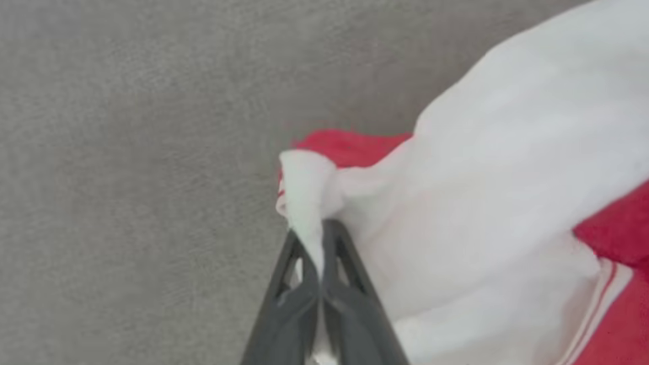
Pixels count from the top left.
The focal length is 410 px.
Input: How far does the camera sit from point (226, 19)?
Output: roughly 23.3 centimeters
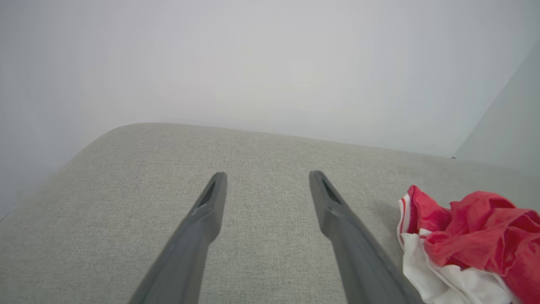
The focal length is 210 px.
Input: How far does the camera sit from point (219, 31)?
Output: roughly 46.9 centimeters
